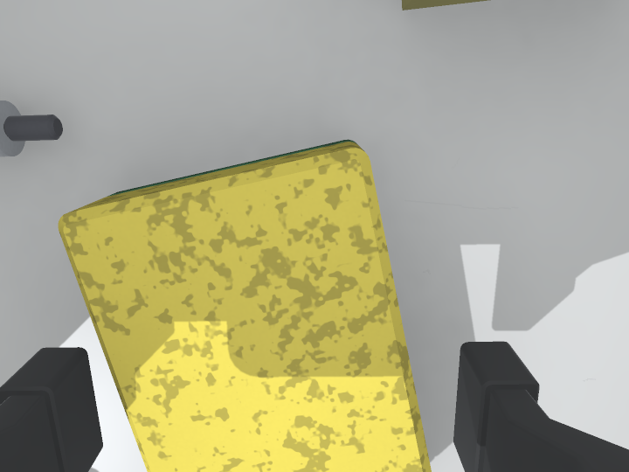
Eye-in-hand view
The spot at pixel (529, 144) and the sponge seen at (253, 317) sit about 74 mm from each other.
Of the spot at pixel (362, 11) and the spot at pixel (72, 345), the one with the larger depth is the spot at pixel (72, 345).
Measured from the camera, the sponge seen at (253, 317) is 98 mm away.
Measured from the camera, the spot at pixel (389, 62) is 111 mm away.
The z-distance from the camera to the spot at pixel (16, 103) is 114 mm.
